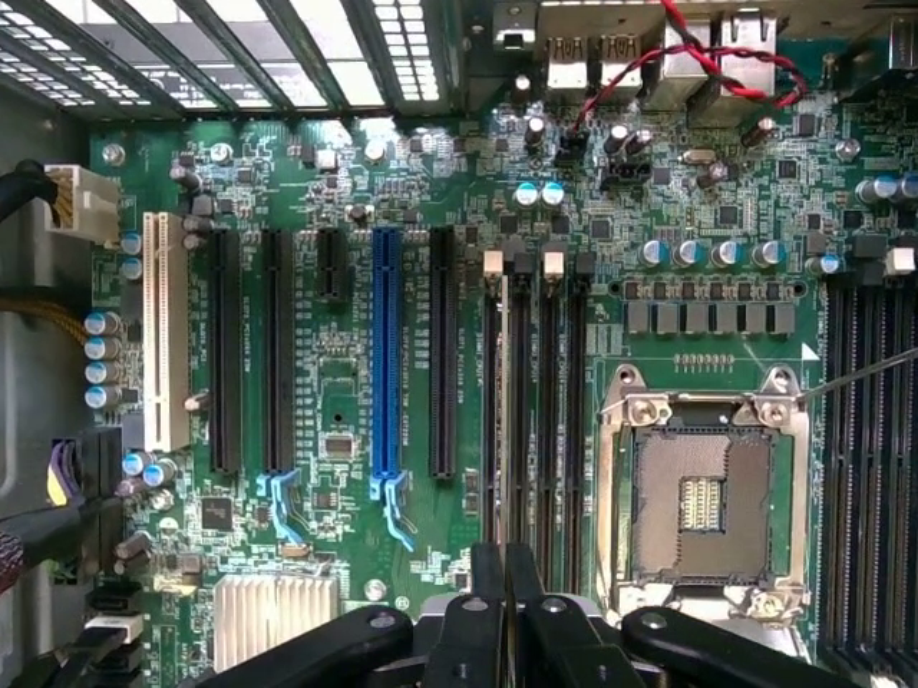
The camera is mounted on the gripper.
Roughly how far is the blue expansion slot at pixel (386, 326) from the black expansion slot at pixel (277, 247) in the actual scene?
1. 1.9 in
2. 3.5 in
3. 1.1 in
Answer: 1. 1.9 in
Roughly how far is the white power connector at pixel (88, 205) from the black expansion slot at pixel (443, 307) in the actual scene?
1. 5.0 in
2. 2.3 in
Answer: 1. 5.0 in
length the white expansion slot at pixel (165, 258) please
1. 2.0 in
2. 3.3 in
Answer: 2. 3.3 in
